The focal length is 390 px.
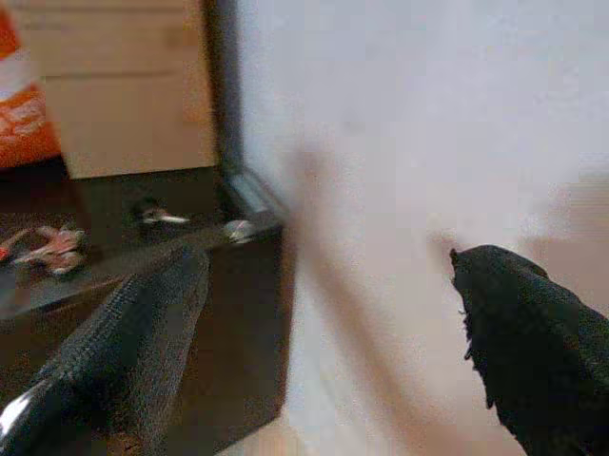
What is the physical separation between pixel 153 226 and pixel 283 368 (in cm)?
40.2

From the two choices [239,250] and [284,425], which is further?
[284,425]

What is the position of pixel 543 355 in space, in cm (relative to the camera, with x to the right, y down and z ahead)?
(4.4, 2.4, 6.9)

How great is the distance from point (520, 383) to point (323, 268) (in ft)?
1.144

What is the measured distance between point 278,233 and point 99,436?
0.369 m

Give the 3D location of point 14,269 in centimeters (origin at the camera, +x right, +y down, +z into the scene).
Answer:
(-26.7, 4.2, 35.2)

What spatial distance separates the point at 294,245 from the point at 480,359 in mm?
385

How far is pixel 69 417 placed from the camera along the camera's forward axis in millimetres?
53

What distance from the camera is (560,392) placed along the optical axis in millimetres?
67

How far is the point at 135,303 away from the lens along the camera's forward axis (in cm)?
6.8

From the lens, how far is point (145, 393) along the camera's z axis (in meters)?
0.065

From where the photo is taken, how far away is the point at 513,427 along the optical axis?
77 mm

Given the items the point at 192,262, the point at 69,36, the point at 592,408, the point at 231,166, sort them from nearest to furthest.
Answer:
the point at 592,408 < the point at 192,262 < the point at 69,36 < the point at 231,166

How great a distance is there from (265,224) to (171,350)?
1.148 feet

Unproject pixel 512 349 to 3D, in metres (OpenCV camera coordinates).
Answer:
(0.044, 0.026, 0.080)

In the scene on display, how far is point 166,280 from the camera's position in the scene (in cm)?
7.6

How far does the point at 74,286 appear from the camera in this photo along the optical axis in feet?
1.108

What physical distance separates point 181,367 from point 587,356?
0.077 metres

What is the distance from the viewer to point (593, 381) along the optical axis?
0.199 ft

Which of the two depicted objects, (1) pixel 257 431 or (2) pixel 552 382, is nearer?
(2) pixel 552 382

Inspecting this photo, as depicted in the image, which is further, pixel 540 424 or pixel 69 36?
pixel 69 36

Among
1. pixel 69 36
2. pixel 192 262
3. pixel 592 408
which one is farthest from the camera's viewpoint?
pixel 69 36

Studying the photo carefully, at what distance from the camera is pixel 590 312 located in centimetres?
6.8
